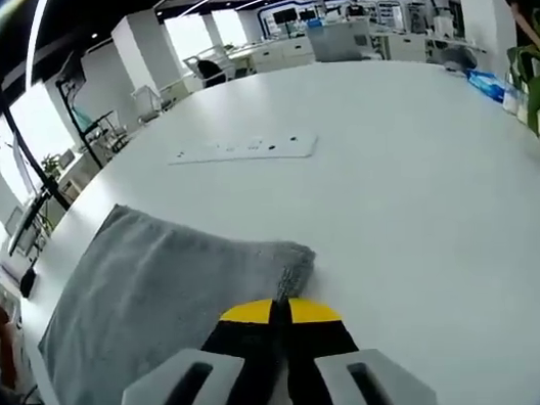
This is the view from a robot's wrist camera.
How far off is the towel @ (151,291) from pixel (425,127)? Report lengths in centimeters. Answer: About 38.9 cm
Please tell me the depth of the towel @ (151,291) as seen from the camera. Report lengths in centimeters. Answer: About 16.3 cm
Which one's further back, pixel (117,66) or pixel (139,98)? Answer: Pixel (117,66)
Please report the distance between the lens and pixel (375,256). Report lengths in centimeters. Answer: About 14.8 cm
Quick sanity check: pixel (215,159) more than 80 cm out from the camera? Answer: No
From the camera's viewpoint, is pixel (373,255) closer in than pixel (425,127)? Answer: Yes
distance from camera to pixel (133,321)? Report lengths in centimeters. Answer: About 14.5 cm
